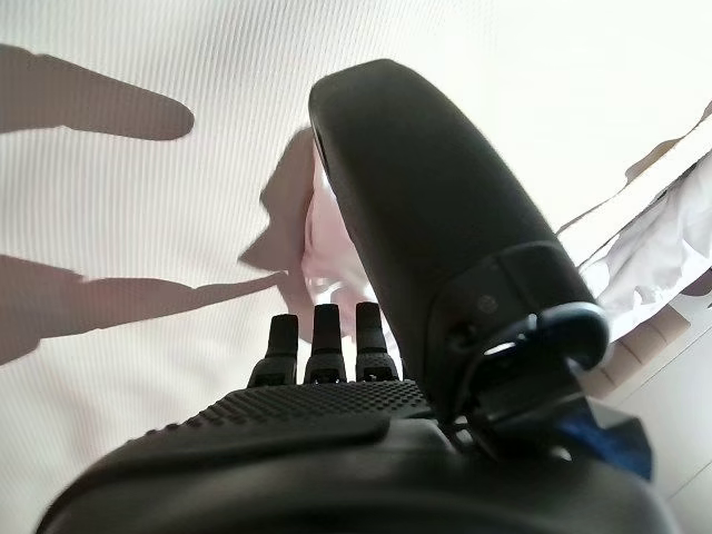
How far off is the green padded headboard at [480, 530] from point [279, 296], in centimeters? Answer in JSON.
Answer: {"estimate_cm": null}
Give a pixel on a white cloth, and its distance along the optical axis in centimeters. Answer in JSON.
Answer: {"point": [322, 223], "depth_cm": 21.5}
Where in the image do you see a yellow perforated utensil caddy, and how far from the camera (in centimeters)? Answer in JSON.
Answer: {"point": null, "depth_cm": null}
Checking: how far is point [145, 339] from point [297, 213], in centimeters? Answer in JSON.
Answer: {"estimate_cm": 14.0}
